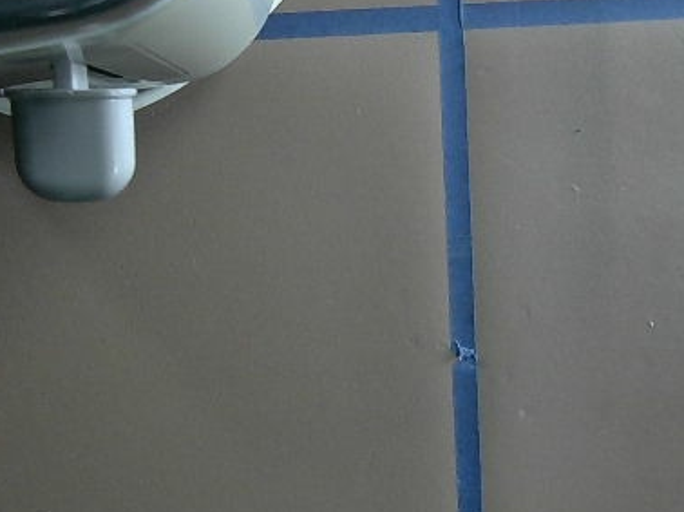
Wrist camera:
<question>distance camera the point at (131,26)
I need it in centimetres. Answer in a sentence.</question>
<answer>The point at (131,26) is at a depth of 15.6 cm.</answer>
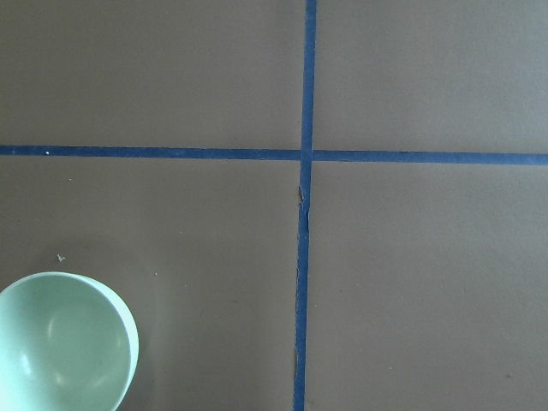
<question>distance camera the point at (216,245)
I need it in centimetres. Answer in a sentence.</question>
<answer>The point at (216,245) is at a depth of 37.3 cm.</answer>
